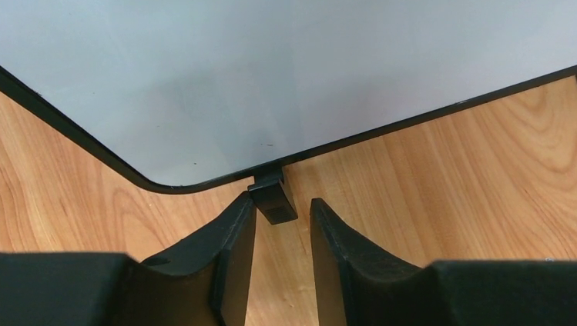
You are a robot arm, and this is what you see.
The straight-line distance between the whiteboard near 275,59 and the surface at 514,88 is 10.4 cm.
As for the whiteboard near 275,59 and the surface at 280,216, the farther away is the surface at 280,216.
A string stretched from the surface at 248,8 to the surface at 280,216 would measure 9.8 cm.
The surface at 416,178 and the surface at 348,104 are 7.0 cm apart.
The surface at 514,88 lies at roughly 13.3 cm from the camera.
